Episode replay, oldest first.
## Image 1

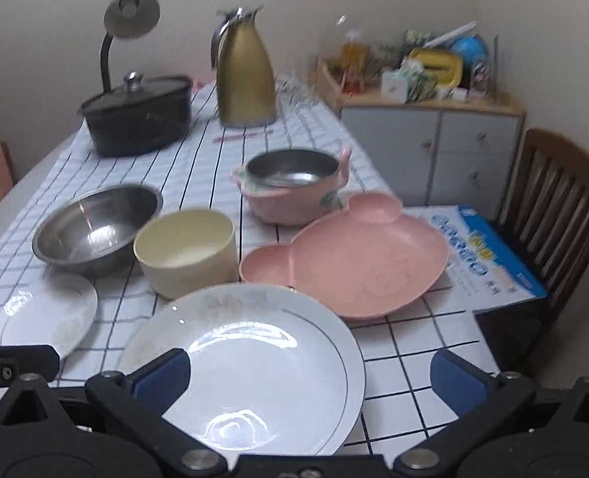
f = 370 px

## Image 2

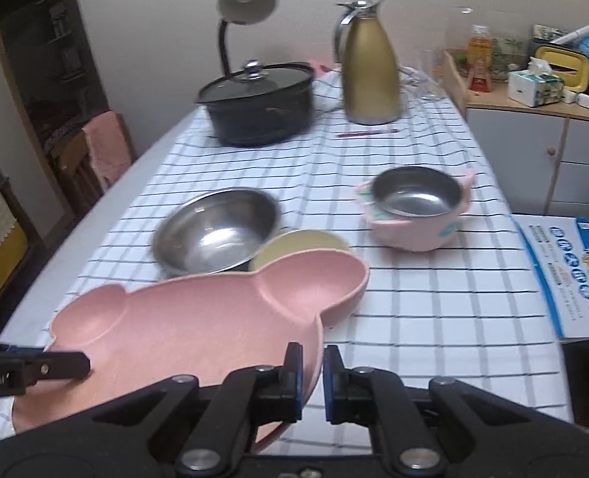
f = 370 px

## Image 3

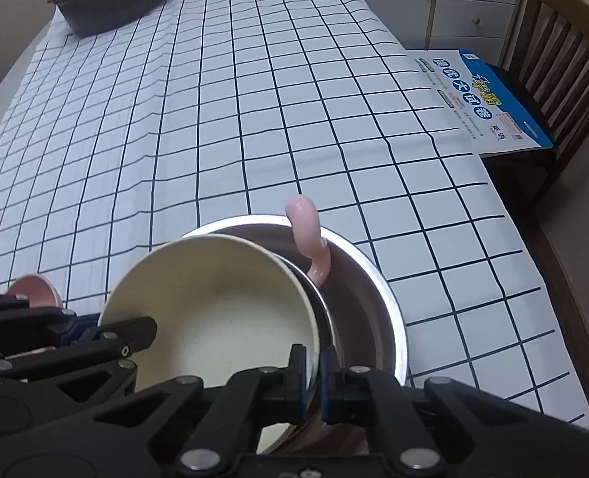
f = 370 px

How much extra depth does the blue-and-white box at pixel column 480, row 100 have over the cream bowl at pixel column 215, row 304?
626 millimetres
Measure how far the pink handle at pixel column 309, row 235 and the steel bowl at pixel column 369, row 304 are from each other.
63 millimetres
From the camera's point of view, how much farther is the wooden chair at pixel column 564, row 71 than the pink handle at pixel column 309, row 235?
511 millimetres
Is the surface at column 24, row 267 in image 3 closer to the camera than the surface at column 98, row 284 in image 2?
yes
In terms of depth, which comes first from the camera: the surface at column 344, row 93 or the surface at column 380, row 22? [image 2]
the surface at column 380, row 22
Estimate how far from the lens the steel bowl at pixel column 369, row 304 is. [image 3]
230 millimetres
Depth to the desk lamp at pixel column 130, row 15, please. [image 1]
745 millimetres
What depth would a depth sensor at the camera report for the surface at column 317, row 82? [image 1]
1012 millimetres
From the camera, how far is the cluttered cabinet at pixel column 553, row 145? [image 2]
801 millimetres
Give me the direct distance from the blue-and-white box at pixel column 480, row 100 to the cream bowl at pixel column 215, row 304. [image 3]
898 millimetres
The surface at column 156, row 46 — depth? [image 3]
532 millimetres
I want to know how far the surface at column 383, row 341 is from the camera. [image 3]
216 millimetres
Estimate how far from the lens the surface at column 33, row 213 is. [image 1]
580 millimetres
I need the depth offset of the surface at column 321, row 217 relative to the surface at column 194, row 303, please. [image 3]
130 millimetres
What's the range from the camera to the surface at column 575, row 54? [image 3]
665 millimetres
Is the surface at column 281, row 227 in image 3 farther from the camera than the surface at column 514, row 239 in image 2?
no
